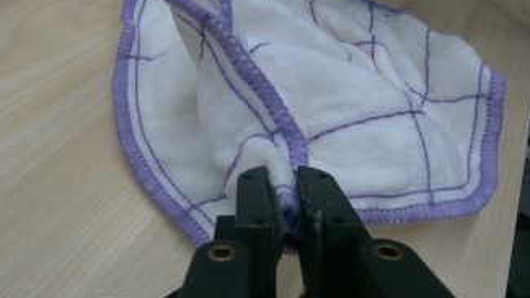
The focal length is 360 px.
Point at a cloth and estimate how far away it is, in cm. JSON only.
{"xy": [281, 77], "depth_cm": 16.3}
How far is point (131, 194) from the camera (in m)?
0.141
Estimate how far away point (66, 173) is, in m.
0.141
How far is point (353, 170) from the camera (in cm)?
14.6
